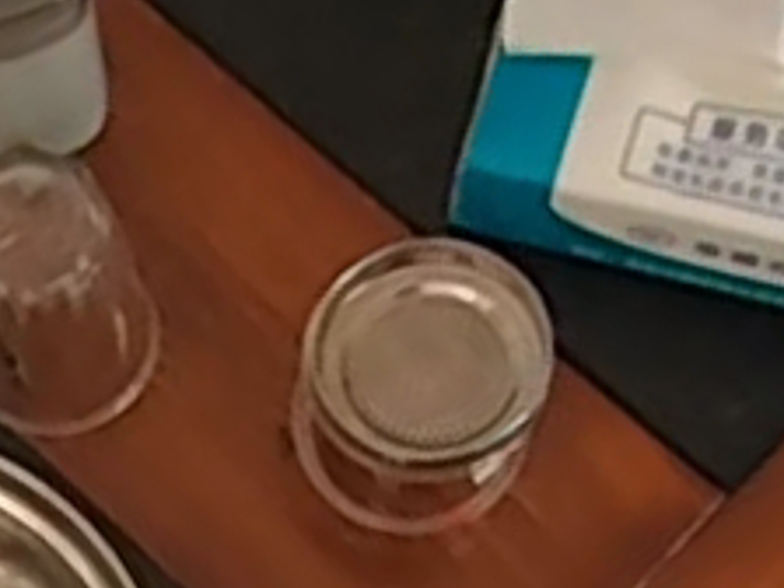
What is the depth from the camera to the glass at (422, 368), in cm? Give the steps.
Edges: (422, 237), (422, 536)
True span across the view ≈ 7.9 cm
Span in pixels = 536 − 237 = 299 px
Focal length ≈ 1960 px
Distance from the camera = focal length × true span ÷ span in pixels = 1960 × 7.9 ÷ 299 = 51.8 cm
